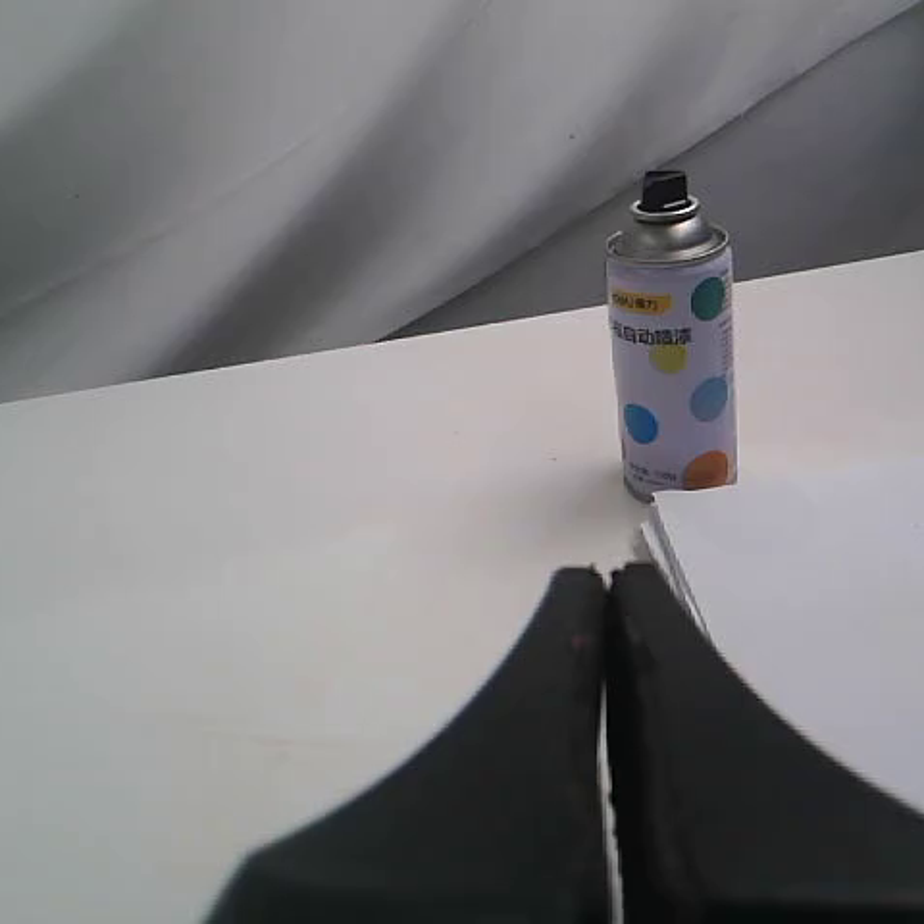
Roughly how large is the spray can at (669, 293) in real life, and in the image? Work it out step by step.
True size ≈ 15.2 cm
Edges: (665, 170), (676, 487)
Size in the image = √((676 - 665)² + (487 - 170)²) = 317 px
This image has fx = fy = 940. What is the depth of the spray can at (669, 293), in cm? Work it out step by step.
Depth = focal length × true size / size in the image = 940 × 15.2 / 317 = 45.1 cm
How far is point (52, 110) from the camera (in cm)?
81.4
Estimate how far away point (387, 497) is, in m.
0.516
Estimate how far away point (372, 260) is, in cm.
93.5
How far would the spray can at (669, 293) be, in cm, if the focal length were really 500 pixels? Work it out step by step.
Depth = focal length × true size / size in the image = 500 × 15.2 / 317 = 24.0 cm
